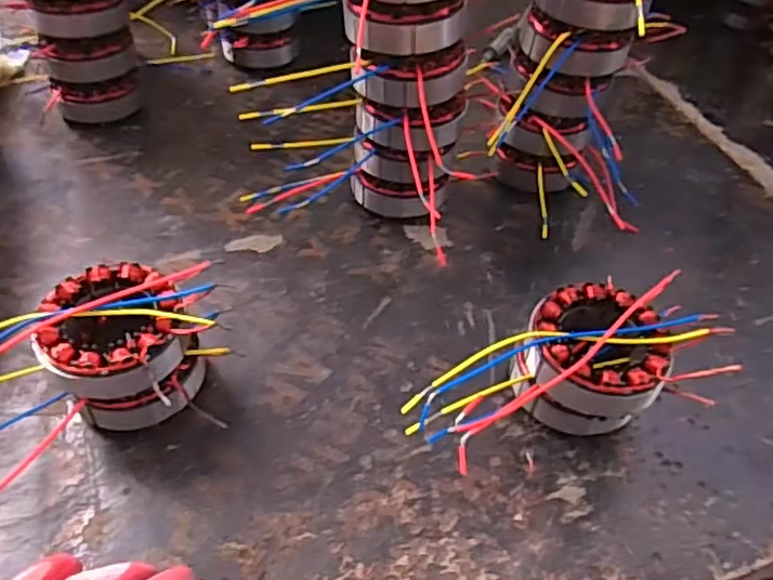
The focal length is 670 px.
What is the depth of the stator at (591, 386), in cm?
43.2
